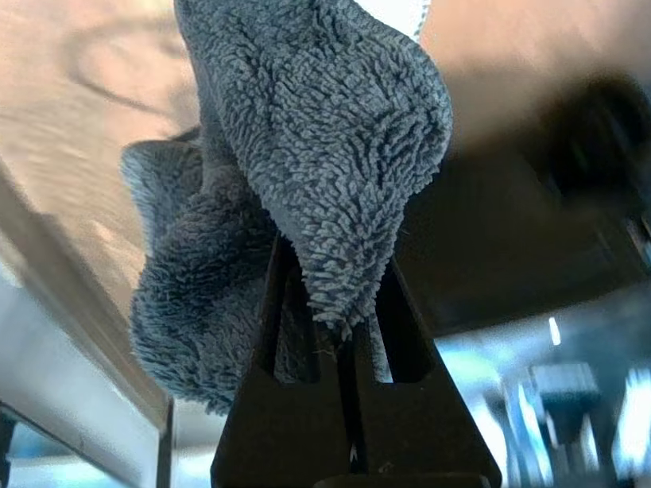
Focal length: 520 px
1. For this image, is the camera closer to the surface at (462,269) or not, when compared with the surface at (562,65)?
Yes.
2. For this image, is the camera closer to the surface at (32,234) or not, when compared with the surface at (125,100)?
No.
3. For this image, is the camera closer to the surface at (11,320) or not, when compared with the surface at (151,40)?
No.
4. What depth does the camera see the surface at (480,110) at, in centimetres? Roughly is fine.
51 cm.
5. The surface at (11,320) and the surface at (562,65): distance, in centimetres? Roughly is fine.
58 cm.
